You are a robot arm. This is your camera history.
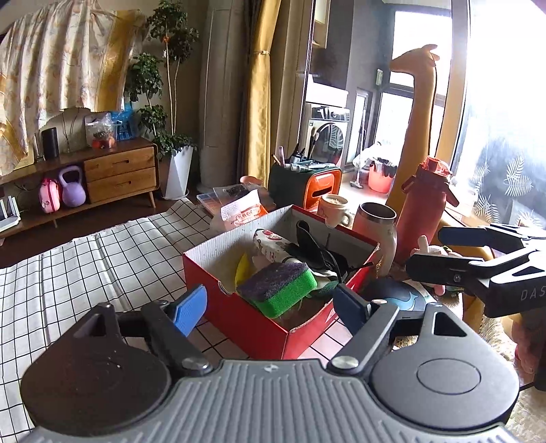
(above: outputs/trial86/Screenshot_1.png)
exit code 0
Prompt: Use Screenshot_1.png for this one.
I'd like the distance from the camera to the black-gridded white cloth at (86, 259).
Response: 452 millimetres

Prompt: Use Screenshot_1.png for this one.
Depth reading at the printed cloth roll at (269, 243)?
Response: 394 millimetres

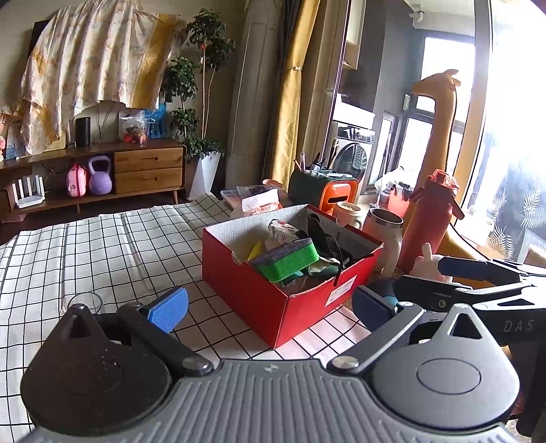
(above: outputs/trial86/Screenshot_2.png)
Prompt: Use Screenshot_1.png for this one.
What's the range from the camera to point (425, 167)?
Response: 458 millimetres

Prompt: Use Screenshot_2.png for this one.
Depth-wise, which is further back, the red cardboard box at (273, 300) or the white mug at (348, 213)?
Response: the white mug

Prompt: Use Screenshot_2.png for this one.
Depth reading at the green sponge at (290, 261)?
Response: 296 millimetres

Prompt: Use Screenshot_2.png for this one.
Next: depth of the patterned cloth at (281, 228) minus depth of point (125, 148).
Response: -943 millimetres

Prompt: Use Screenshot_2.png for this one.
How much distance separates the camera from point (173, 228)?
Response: 587 millimetres

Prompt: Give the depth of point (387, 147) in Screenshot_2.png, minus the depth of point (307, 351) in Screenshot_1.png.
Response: 2239 millimetres

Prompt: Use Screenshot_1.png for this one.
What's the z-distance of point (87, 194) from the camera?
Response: 1307 millimetres

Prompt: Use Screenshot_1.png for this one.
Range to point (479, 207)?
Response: 1845 millimetres

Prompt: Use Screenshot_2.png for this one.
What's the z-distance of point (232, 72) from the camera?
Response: 1671 millimetres

